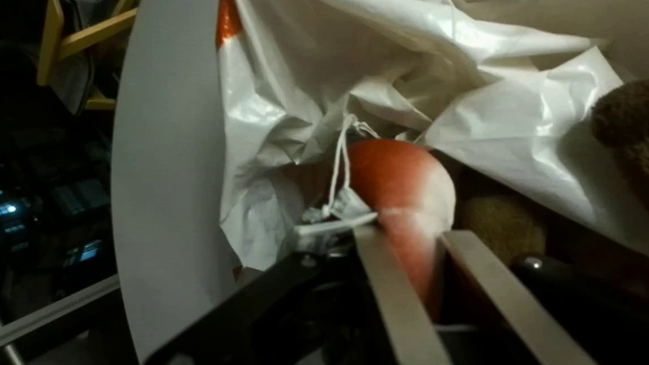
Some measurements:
From the viewpoint of this photo, the point at x=161, y=45 is 34.1 centimeters away.
From the viewpoint of this photo, the point at x=439, y=264 is 13.4 centimeters away.
From the viewpoint of this photo, the point at x=176, y=216 is 39.1 centimeters away.
From the viewpoint of this photo, the point at x=182, y=355 is 8.3 centimeters away.
From the viewpoint of this photo, the point at x=215, y=288 is 38.6 centimeters away.
From the viewpoint of this photo, the point at x=436, y=286 is 13.1 centimeters away.
The depth of the point at x=126, y=100 is 38.7 centimeters.
The direct distance between the point at x=161, y=45 and the point at x=176, y=216 works out to 15.6 centimeters.
